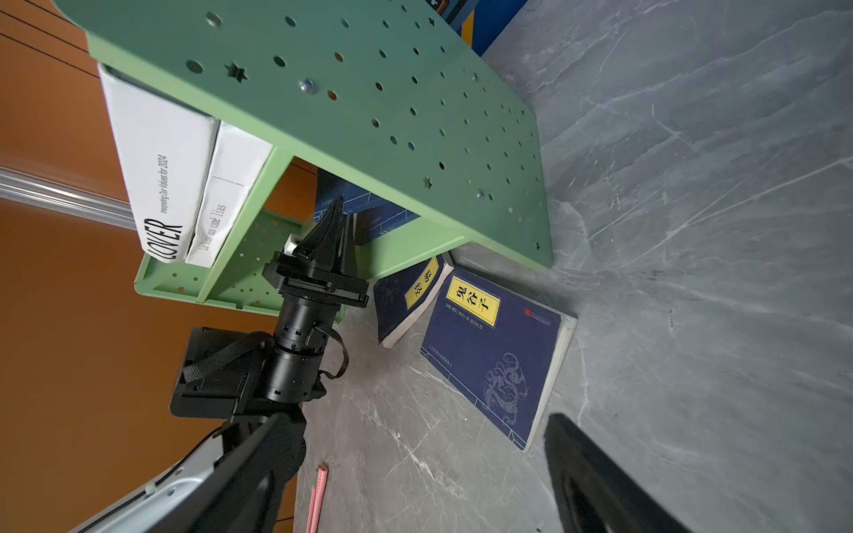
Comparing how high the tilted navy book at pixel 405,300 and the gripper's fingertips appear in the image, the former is higher.
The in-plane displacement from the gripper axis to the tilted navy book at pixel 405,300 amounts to 13 mm left and 190 mm down.
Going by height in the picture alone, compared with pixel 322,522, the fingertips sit higher.
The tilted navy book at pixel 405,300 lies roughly 395 mm from the fingertips.
